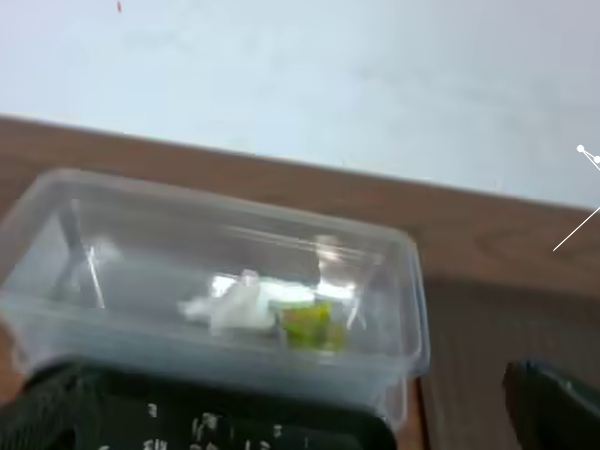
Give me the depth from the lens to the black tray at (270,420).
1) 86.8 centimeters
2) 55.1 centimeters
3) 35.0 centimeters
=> 3
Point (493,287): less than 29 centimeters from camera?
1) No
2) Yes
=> 1
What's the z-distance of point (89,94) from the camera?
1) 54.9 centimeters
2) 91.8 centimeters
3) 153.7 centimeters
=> 1
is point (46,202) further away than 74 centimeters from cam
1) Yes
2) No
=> 2
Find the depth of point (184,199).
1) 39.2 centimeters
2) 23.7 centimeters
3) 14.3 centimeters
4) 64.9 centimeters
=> 1
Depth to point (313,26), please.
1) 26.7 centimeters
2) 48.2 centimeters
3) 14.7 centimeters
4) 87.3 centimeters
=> 2
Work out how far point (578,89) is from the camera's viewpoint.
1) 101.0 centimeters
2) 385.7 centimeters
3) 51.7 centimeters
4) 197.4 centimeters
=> 3
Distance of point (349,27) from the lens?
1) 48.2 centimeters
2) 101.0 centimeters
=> 1
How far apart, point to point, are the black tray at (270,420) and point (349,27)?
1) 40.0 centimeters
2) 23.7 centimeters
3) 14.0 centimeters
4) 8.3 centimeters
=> 1
